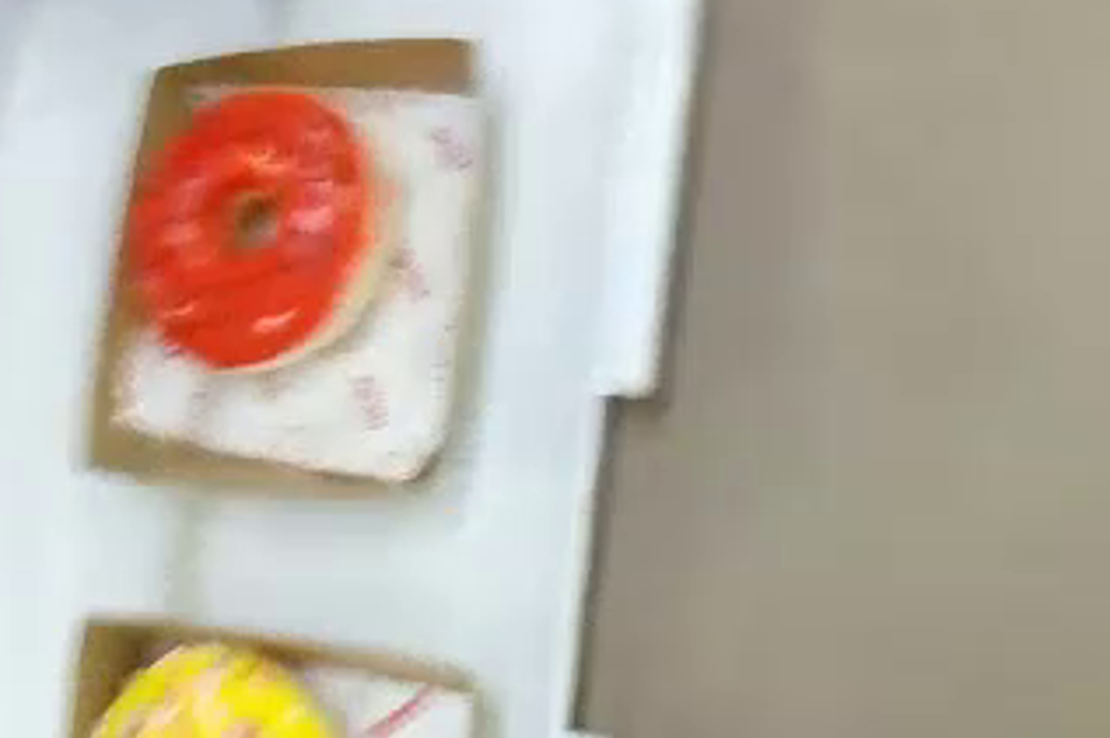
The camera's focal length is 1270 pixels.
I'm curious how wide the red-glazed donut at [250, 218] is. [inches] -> I'd say 3.5in.
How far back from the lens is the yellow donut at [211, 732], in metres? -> Depth: 0.365m.
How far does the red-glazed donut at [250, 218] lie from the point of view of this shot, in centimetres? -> 40.0cm.
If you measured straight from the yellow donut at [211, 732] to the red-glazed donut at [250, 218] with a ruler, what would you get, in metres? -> About 0.165m.
